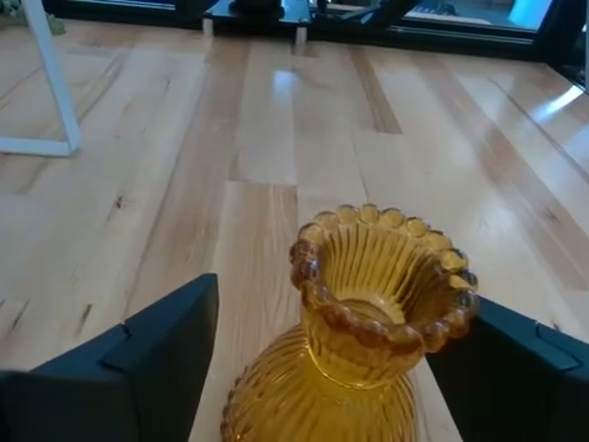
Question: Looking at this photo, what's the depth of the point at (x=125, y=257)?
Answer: 19.7 cm.

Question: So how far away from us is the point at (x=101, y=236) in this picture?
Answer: 20.6 cm.

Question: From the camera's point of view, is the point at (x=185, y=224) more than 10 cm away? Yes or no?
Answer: Yes.

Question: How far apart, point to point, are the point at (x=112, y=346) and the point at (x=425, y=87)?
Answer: 41.8 cm.

